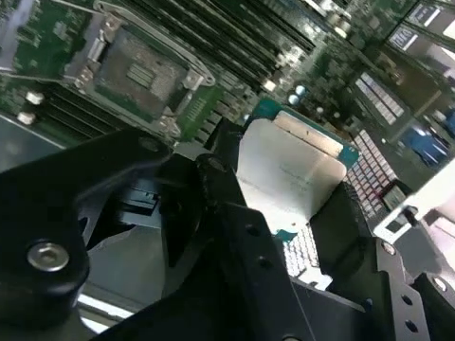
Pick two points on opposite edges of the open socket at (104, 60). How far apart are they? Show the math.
True size: about 7.7 cm
Edge pixels: (90, 97), (125, 9)
Size in pixels = sqrt((125 - 90)^2 + (97 - 9)^2) = 95 px
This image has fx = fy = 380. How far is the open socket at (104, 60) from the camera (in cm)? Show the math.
Distance from the camera = focal length * true size / size in pixels = 380 * 7.7 / 95 = 30.8 cm
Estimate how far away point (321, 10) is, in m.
0.222
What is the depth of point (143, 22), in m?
0.279
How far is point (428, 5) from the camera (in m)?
0.277
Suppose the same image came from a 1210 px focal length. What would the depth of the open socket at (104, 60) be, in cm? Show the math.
Distance from the camera = focal length * true size / size in pixels = 1210 * 7.7 / 95 = 98.1 cm
